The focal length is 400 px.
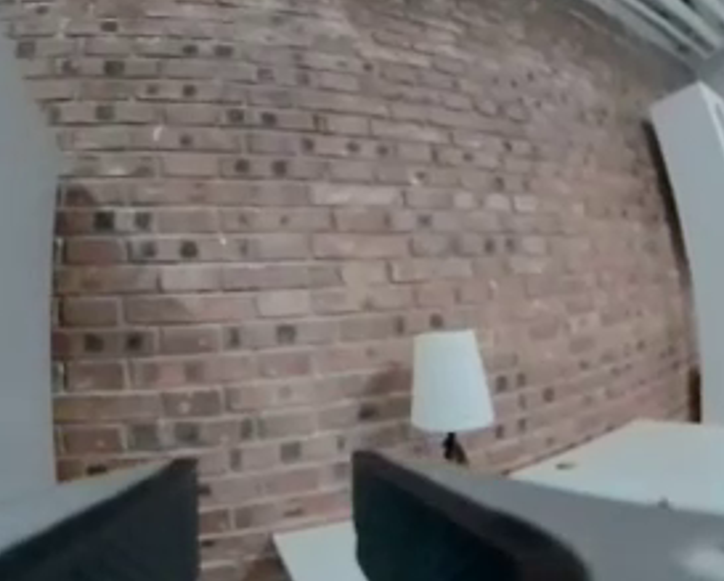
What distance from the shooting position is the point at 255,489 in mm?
707

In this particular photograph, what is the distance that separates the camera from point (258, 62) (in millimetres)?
810

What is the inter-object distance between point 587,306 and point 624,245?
1.141ft

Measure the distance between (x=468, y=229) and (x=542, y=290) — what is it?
29.6 centimetres

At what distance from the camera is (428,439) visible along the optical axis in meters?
0.891

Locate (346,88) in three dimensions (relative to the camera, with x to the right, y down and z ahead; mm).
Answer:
(-24, -484, 905)

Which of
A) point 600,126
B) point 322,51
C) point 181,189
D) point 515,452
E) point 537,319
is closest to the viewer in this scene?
point 181,189

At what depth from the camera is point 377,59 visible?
96.2 cm

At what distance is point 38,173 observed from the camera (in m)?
0.444

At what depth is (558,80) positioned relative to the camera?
132.6cm

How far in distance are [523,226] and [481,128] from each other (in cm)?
29.5

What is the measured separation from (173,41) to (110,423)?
81.4cm

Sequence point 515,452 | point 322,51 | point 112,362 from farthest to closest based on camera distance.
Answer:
point 515,452, point 322,51, point 112,362

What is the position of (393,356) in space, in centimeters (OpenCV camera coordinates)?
(7.0, 14.2, 87.3)

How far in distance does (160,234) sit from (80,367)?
0.940 ft

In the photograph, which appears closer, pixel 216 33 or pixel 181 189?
pixel 181 189

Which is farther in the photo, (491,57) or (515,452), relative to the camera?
(491,57)

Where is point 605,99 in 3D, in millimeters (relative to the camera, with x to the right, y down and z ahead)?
(1022, -739, 1474)

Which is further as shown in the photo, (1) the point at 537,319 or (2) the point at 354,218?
(1) the point at 537,319

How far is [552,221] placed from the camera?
117.3 cm

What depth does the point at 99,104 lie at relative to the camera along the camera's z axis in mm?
641

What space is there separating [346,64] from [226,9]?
326mm

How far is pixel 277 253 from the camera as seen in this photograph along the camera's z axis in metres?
0.779
